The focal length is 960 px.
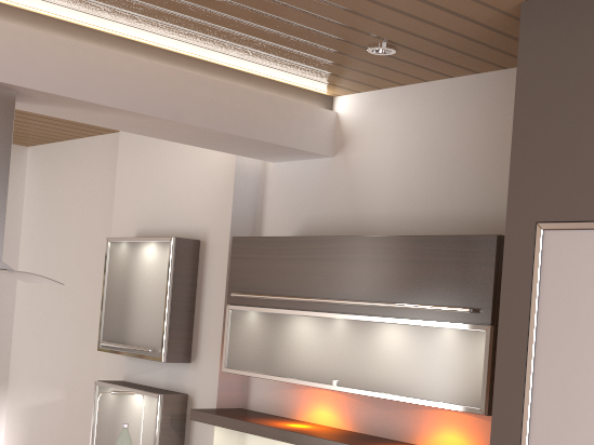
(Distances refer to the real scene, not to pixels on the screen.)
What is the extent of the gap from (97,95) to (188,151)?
137 centimetres

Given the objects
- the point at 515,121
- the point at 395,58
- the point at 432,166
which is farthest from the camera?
the point at 432,166

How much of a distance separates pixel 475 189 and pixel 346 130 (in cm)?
77

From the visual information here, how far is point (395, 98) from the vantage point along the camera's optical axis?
13.2 feet

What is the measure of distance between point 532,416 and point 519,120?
0.85m

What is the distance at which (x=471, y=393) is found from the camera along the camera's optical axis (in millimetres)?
3193

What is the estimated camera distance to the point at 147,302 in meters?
4.65

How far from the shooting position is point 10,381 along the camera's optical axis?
628 centimetres

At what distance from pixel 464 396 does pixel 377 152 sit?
1.25 meters

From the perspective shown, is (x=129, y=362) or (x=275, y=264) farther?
(x=129, y=362)

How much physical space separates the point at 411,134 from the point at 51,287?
9.80ft

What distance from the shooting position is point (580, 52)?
8.91ft

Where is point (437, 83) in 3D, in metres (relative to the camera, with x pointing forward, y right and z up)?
(3.87, 0.56, 0.55)

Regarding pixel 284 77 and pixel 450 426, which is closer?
pixel 450 426

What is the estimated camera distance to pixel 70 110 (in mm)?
3617

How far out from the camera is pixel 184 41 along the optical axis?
3.56m

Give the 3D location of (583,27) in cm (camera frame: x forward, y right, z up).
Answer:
(272, 79, 54)

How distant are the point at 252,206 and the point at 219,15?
1502 millimetres

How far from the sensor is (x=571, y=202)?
2674 mm

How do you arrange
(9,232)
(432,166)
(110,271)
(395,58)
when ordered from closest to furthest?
(395,58)
(432,166)
(110,271)
(9,232)

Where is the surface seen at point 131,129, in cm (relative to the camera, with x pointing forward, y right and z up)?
(392, -67, 38)

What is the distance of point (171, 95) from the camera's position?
3.67 metres
